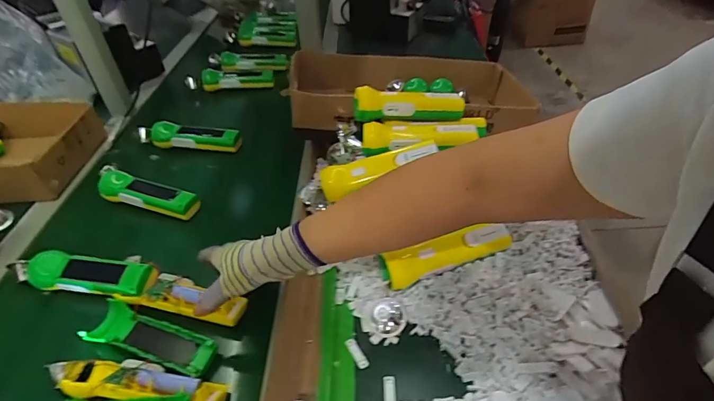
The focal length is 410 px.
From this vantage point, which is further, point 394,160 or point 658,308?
point 394,160

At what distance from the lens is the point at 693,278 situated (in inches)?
9.25

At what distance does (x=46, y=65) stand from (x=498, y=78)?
1.02m

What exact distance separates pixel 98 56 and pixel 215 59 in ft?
1.09

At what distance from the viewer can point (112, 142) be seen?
0.86 meters

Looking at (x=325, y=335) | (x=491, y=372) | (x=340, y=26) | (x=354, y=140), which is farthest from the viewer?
(x=340, y=26)

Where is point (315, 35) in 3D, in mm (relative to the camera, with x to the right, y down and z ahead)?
(-95, -378, 934)

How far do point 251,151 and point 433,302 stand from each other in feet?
2.76

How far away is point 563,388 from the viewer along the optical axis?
1.325 ft

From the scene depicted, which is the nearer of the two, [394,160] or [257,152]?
[394,160]

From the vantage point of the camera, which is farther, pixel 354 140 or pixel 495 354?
pixel 354 140

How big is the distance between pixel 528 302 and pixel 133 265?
49.0 cm

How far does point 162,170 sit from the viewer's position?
891 millimetres

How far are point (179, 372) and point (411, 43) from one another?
977mm

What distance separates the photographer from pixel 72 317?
54.9cm

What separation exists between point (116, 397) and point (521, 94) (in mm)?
857

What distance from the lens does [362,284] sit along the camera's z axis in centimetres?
51.8

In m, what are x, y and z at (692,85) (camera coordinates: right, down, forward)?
(0.195, -0.067, 0.238)

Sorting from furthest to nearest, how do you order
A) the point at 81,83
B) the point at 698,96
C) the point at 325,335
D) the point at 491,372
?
the point at 81,83
the point at 325,335
the point at 491,372
the point at 698,96

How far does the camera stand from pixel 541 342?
17.19 inches

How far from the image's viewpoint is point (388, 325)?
0.48 m

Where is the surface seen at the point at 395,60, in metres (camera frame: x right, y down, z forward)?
(0.079, -0.284, 0.829)

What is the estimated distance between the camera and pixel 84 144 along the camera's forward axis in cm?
78.6
